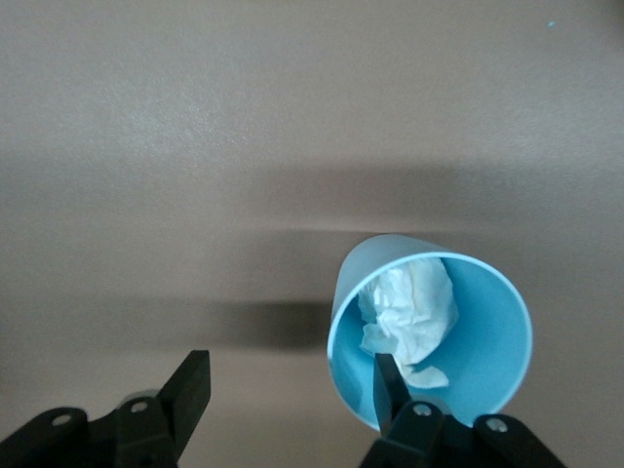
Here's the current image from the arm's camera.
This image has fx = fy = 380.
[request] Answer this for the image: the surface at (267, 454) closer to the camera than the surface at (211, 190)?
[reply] Nope.
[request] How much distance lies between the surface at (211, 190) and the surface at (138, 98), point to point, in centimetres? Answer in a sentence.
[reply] Going straight from the surface at (211, 190) to the surface at (138, 98) covers 6.0 centimetres.
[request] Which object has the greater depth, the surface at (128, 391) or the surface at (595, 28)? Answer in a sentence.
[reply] When the surface at (128, 391) and the surface at (595, 28) are compared by camera distance, the farther is the surface at (128, 391).
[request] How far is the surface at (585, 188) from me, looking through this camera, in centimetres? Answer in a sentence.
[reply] The surface at (585, 188) appears at a camera distance of 21.5 centimetres.
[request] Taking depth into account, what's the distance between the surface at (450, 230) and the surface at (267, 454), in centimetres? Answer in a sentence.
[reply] A string stretched from the surface at (450, 230) to the surface at (267, 454) would measure 18.5 centimetres.
